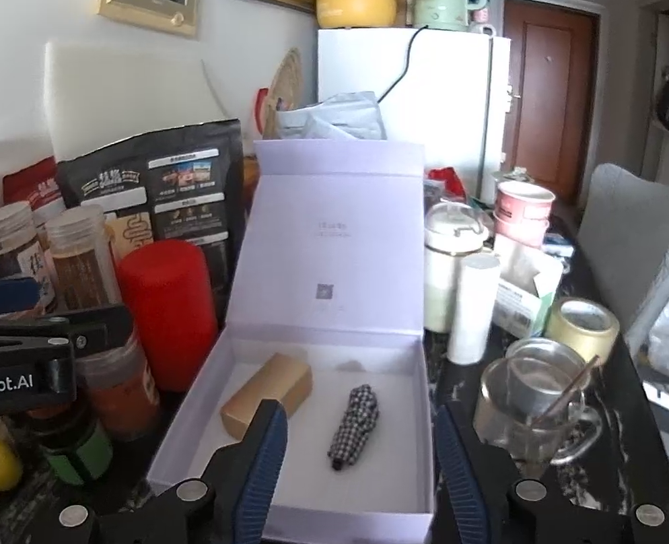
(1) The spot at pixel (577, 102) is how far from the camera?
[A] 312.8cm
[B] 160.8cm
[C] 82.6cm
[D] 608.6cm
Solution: A
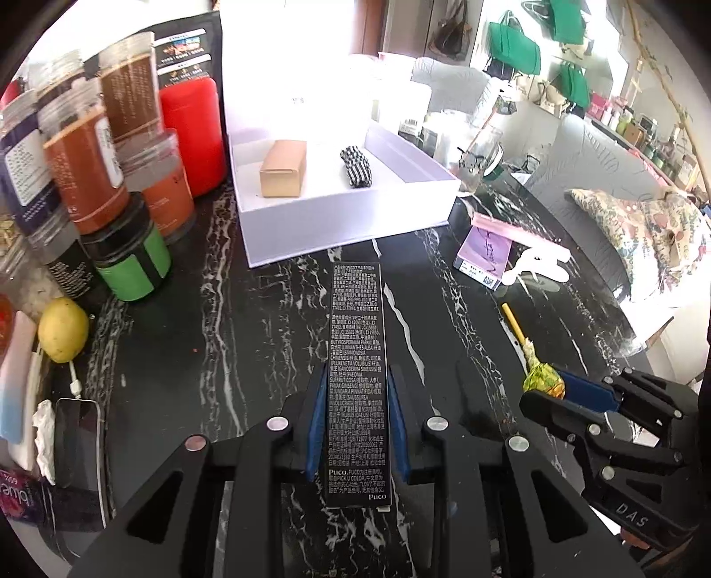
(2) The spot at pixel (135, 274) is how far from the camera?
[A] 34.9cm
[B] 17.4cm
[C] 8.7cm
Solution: B
